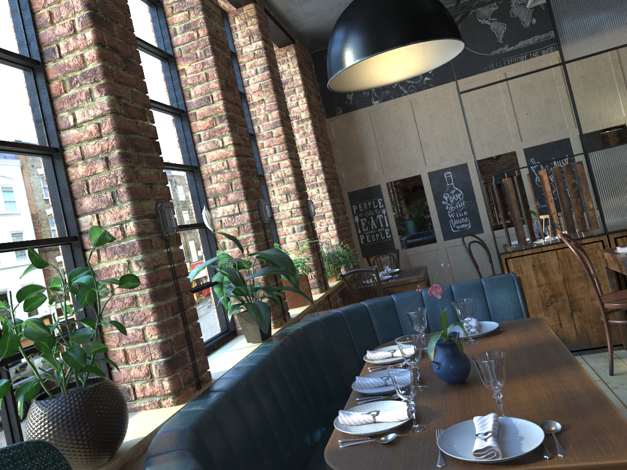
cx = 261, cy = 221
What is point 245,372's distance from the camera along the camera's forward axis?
7.26ft

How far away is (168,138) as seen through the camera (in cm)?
300

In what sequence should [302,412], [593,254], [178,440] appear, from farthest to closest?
[593,254] > [302,412] > [178,440]

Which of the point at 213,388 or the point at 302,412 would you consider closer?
the point at 213,388

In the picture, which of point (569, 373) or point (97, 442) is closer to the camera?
point (97, 442)

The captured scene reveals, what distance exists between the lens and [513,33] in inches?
219

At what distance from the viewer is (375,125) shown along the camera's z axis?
19.8 ft

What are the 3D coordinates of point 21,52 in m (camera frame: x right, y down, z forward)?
(-0.90, -0.63, 2.02)

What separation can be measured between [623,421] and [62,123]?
79.6 inches

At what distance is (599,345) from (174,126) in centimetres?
335

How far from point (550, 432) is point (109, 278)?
1.49m

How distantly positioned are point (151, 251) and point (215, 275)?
1049mm

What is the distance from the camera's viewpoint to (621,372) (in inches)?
135

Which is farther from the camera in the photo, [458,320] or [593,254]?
[593,254]

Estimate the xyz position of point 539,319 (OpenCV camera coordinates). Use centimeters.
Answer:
(134, 47, 260)

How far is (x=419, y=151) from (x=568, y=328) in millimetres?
2553

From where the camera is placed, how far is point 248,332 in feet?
9.14

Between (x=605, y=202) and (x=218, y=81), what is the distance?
9.42 feet

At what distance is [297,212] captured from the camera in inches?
168

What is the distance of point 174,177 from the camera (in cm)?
297

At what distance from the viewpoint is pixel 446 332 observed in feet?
6.53

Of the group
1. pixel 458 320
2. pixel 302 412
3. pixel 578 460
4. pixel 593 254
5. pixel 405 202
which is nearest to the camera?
pixel 578 460

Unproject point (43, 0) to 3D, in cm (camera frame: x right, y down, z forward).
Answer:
(-83, -84, 205)
